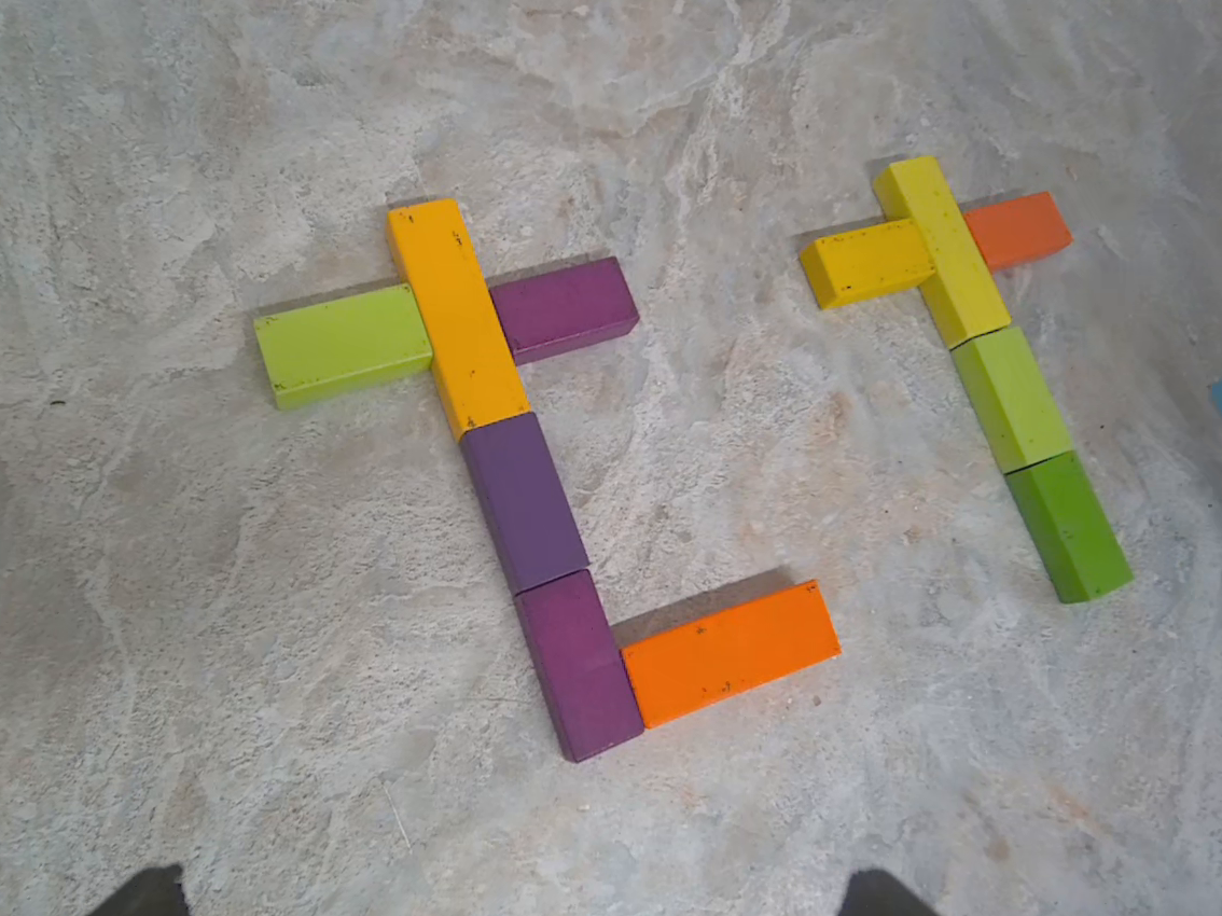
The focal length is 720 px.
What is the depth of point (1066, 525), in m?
0.316
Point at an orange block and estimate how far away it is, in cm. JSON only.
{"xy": [753, 643], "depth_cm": 27.0}
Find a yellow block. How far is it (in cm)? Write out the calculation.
Position in the image: (430, 239)
Opposite edges: (417, 205), (492, 422)
Span in pixels = √((492 - 417)² + (422 - 205)²) = 230 px
Physical span ≈ 8.7 cm
Distance = focal length · physical span / span in pixels = 720 · 8.7 / 230 = 27.2 cm
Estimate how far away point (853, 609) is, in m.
0.299
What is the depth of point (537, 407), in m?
0.289
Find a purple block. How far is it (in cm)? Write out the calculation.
Position in the image: (587, 692)
Opposite edges: (539, 679), (618, 652)
Span in pixels = √((618 - 539)² + (679 - 652)²) = 83 px
Physical span ≈ 3.0 cm
Distance = focal length · physical span / span in pixels = 720 · 3.0 / 83 = 26.0 cm
